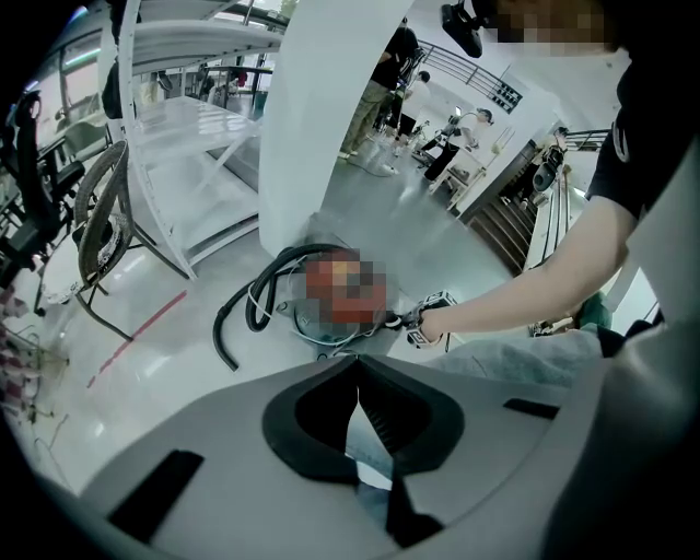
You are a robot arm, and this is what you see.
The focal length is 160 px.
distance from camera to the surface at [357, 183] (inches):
52
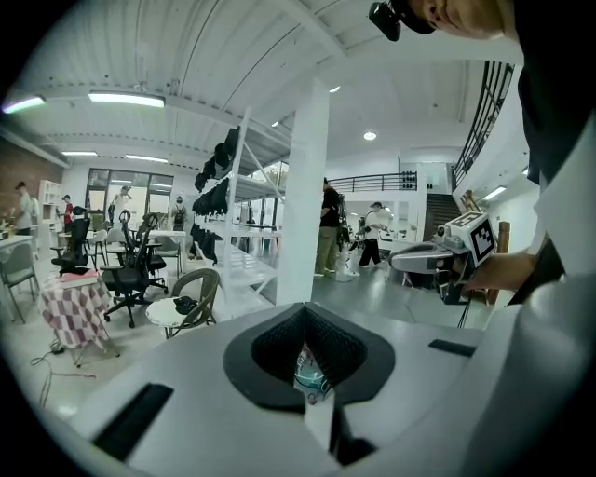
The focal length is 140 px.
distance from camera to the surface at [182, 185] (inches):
143
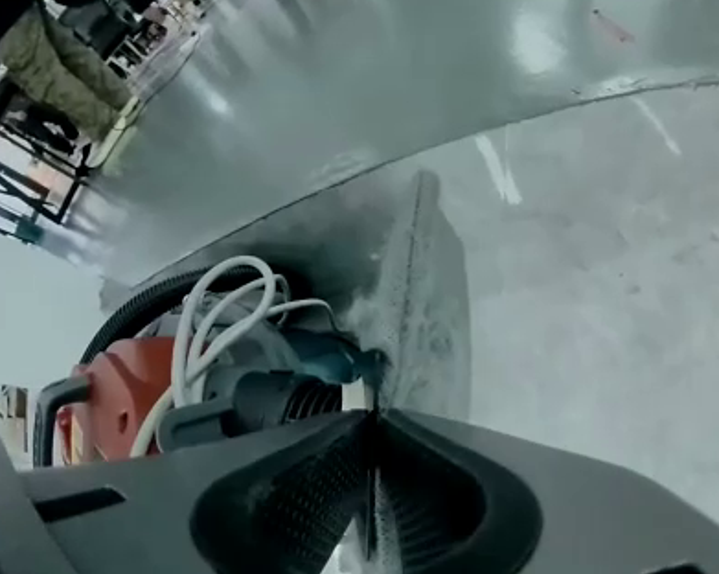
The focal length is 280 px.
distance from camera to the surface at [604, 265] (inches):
13
